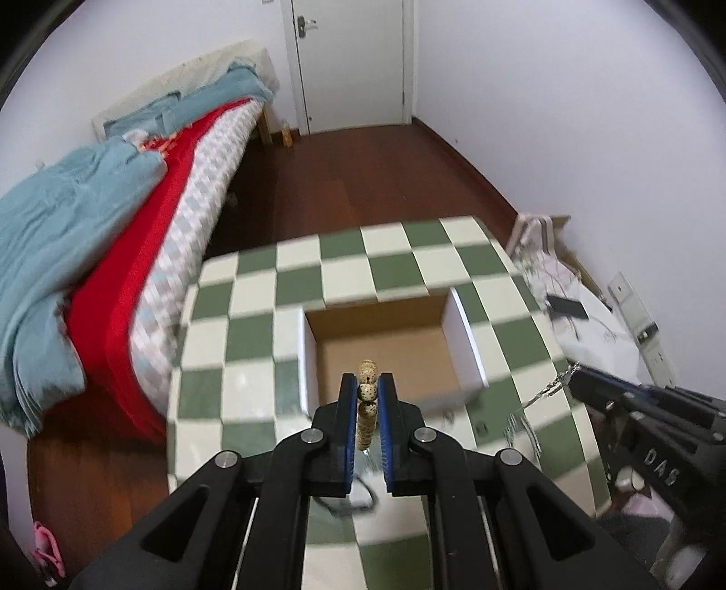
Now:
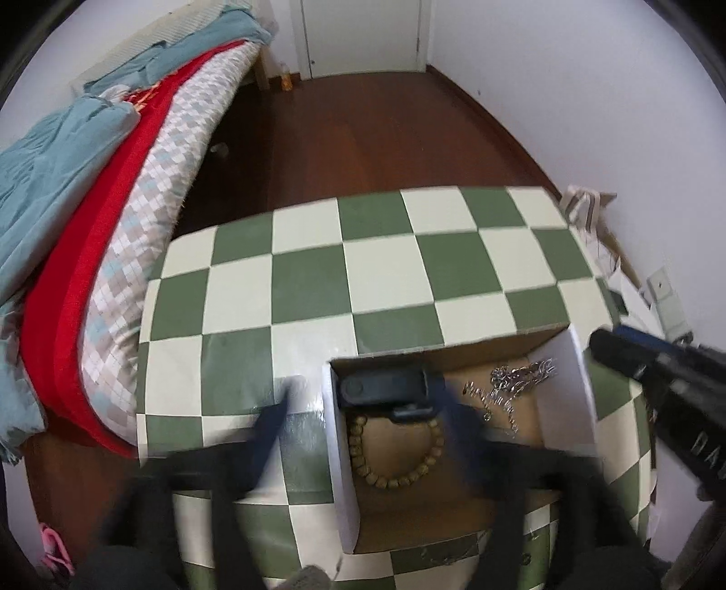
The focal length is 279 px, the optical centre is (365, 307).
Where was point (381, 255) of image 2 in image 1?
[344, 268]
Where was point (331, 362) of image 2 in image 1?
[305, 311]
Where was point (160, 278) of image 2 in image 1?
[197, 283]
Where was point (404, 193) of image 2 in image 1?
[363, 227]
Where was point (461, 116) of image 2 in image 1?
[441, 164]
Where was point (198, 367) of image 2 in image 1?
[224, 335]
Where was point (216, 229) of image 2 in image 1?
[238, 253]
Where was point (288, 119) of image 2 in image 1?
[289, 173]
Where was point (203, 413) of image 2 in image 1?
[225, 366]
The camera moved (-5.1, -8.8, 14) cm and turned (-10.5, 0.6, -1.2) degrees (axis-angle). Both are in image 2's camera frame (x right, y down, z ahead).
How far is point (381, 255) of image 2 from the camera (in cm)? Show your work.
In image 1: (344, 268)
Lens distortion: small
Corrected for the turn = (344, 268) rotated by (10.5, -0.6, 1.2) degrees = (341, 213)
Parallax in y = 213 − 255 = -42 px
Pixels from centre = 213 − 307 = -94 px
Depth = (focal length × move down − pixels from centre × move ahead) / parallax = (279 × (-8.8) − (-94) × 14) / (-42) = (-2455.2 − (-1316)) / (-42) = -1139.2 / (-42) = 27.1 cm
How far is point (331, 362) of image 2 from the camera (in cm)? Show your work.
In image 1: (305, 311)
Lens distortion: small
Corrected for the turn = (305, 311) rotated by (10.5, -0.6, 1.2) degrees = (301, 258)
Parallax in y = 258 − 362 = -104 px
Pixels from centre = 258 − 307 = -49 px
Depth = (focal length × move down − pixels from centre × move ahead) / parallax = (279 × (-8.8) − (-49) × 14) / (-104) = (-2455.2 − (-686)) / (-104) = -1769.2 / (-104) = 17.0 cm
